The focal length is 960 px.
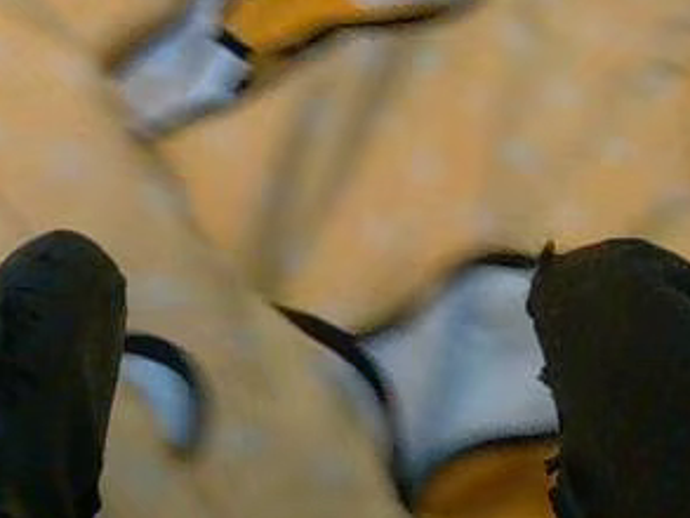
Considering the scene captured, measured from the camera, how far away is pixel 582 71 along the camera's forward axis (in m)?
0.313

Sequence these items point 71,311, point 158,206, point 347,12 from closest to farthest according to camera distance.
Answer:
point 71,311
point 158,206
point 347,12

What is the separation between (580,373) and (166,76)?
25.1 cm

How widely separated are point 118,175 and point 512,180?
12.1 cm

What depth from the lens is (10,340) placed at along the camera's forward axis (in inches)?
2.95

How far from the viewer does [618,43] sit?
31.7 centimetres

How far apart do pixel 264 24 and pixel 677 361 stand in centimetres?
26.6

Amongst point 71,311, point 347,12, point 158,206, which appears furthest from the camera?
point 347,12

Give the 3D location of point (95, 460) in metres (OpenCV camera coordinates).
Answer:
(-0.023, 0.018, 0.085)

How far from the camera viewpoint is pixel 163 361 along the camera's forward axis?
249 mm

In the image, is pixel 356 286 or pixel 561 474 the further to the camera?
pixel 356 286

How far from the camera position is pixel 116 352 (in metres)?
0.101

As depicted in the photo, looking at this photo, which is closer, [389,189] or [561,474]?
[561,474]

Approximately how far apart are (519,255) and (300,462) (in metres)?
0.090

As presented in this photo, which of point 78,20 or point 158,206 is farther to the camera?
point 78,20

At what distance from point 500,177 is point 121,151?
0.117 m

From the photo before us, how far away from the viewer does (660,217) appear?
0.950ft

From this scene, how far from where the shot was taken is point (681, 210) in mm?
290

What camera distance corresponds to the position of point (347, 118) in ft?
1.004

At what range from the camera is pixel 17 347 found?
0.074m

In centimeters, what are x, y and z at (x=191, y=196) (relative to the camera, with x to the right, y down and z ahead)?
(-4.7, -1.9, 28.8)

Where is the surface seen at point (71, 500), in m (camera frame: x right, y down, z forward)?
(-0.022, 0.019, 0.075)
